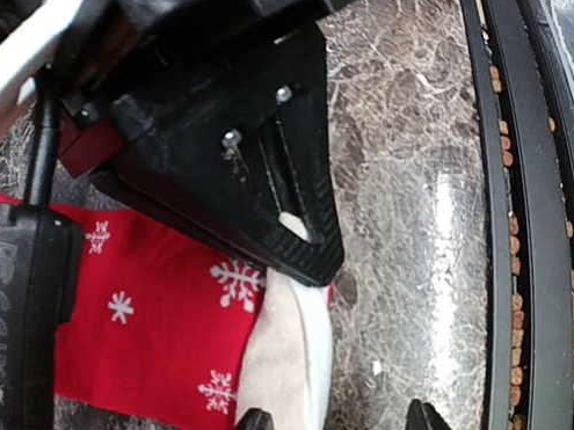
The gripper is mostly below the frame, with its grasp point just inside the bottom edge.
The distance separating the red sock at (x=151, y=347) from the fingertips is 7.6 centimeters.
